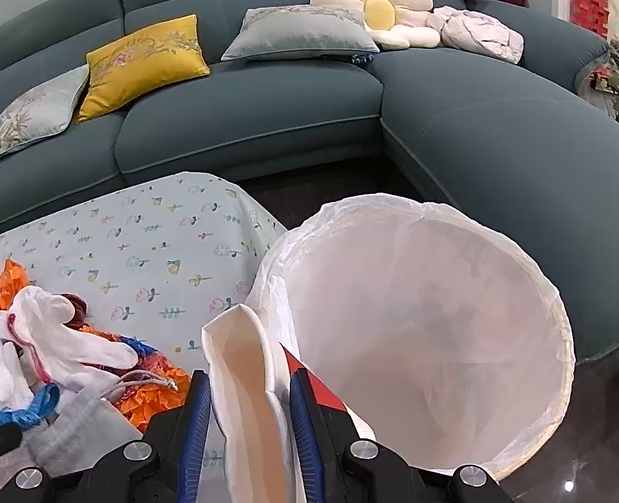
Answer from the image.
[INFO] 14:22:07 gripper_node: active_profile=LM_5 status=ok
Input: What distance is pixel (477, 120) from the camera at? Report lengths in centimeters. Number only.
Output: 63.0
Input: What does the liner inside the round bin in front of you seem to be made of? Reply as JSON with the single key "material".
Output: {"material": "plastic"}
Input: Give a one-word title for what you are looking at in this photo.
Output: Tidying
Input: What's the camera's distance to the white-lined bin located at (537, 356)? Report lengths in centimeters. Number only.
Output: 24.8
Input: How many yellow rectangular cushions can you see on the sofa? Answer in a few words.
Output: Just one yellow cushion.
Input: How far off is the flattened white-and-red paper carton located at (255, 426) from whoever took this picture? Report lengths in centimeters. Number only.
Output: 11.0
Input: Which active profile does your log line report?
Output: The log line reports the active profile as LM_5.
